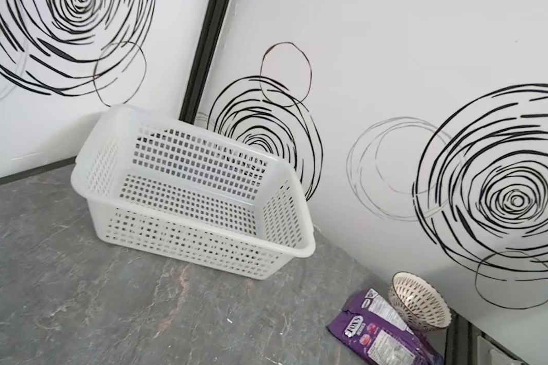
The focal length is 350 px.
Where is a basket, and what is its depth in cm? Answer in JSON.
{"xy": [188, 196], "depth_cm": 67.1}
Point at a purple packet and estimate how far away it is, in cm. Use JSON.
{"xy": [368, 325], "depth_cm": 56.2}
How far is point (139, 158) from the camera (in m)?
0.649
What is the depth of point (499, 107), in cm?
56.8
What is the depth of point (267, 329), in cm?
51.6
